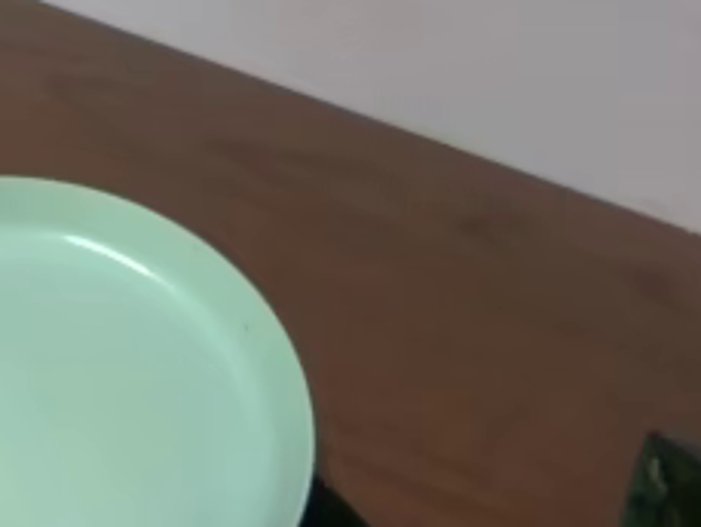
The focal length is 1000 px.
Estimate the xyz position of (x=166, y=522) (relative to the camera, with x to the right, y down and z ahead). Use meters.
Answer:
(-0.056, 0.078, 0.304)

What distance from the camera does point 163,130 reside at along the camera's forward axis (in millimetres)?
540

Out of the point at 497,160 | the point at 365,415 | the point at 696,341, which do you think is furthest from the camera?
the point at 497,160

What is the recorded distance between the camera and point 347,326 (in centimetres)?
44.7

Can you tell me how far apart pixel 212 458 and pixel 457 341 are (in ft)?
0.56

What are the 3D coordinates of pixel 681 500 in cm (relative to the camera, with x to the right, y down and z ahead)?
(2.8, 2.0, 9.8)

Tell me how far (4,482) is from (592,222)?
409mm

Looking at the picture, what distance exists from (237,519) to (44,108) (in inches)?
11.52

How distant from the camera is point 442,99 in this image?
2.032ft

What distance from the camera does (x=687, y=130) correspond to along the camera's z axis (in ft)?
2.00

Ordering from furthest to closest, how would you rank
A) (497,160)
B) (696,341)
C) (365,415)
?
1. (497,160)
2. (696,341)
3. (365,415)

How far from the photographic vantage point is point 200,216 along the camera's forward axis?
481 mm

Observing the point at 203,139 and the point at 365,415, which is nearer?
the point at 365,415

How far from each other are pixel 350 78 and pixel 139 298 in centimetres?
30.0

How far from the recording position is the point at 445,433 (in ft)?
1.35

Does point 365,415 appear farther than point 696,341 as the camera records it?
No

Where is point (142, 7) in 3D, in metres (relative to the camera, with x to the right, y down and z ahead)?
(-0.130, -0.161, 0.609)

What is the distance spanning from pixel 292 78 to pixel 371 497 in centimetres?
32.3

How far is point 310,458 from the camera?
313 millimetres

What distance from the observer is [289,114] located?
60.4 centimetres

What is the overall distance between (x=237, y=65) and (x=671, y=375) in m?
0.30

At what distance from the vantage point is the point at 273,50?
0.61 meters

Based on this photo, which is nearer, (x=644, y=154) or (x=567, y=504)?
(x=567, y=504)
